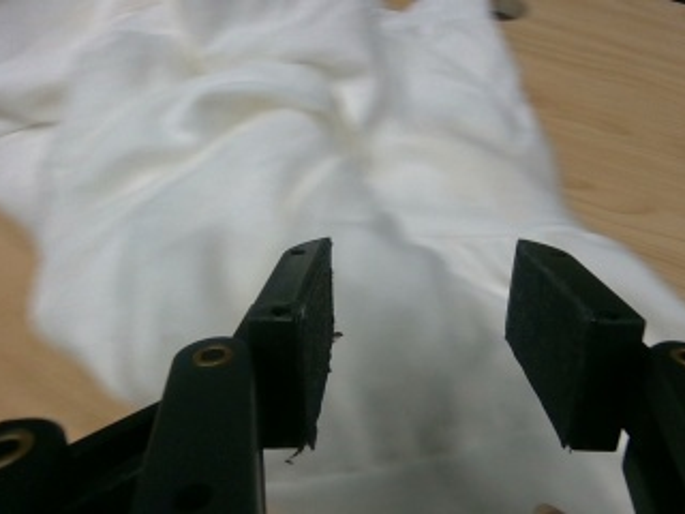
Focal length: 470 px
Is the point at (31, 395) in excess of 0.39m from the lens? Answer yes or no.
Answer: No.
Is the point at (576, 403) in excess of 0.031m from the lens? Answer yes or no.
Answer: Yes.
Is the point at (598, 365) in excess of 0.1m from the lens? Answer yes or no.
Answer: No.
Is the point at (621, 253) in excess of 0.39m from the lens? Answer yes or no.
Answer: No.
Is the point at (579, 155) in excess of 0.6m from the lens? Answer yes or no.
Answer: No.
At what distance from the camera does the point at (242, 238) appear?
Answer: 214mm.
